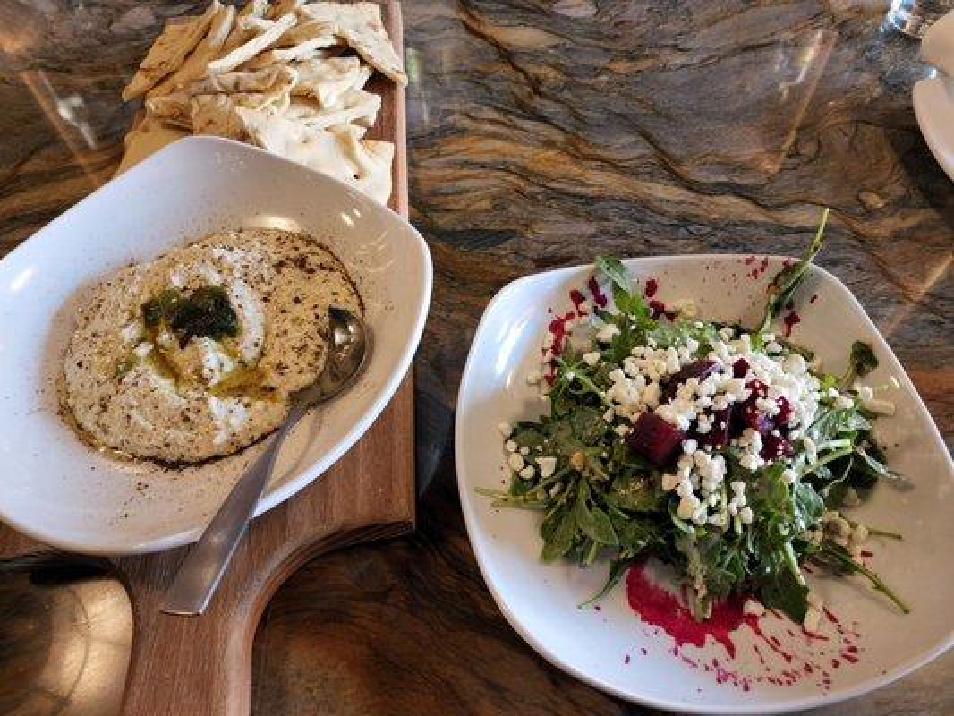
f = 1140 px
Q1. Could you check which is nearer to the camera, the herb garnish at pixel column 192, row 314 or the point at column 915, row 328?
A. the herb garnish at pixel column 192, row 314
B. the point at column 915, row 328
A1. A

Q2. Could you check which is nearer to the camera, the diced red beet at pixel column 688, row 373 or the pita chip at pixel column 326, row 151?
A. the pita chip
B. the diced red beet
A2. B

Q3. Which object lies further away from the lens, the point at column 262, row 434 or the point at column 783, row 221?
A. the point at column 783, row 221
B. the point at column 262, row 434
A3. A

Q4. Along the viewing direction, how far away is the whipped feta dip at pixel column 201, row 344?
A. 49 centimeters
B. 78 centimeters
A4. A

